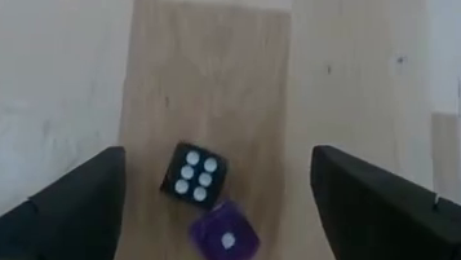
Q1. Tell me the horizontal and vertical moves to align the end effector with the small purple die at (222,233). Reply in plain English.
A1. Move 0.1 cm to the left and 1.0 cm down to align with the small purple die at (222,233).

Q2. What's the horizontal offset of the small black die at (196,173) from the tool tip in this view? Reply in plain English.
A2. 0.7 cm to the left.

